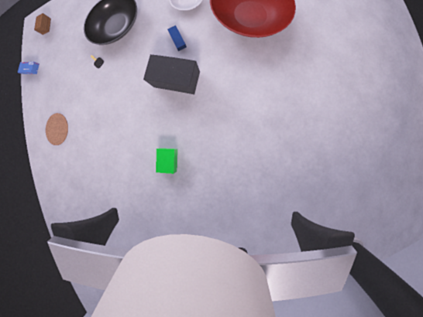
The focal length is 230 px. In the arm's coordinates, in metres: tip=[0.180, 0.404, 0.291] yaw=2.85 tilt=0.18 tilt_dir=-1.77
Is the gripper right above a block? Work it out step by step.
Block: pixel (166, 161)
Going straight down, the gripper lands at: (219, 161)
Gap right in the picture ≈ -0.106 m
Gap up in the picture ≈ 0.002 m
Picture right, in the arm's axes = (cos(yaw), sin(yaw)) = (cos(2.85), sin(2.85)) = (-0.958, 0.287)
Picture up, in the arm's axes = (-sin(yaw), cos(yaw)) = (-0.287, -0.958)
Move = gap right * picture right + gap up * picture up = -0.106 * (-0.958, 0.287) + 0.002 * (-0.287, -0.958) = (0.101, -0.032) m
Target = tip + move = (0.180, 0.404) + (0.101, -0.032) = (0.281, 0.372) m
Distance to move = sqrt(0.101^2 + (-0.032)^2) = 0.106 m
Lined up (within 0.02 m)? 0.106 >= 0.02, so no
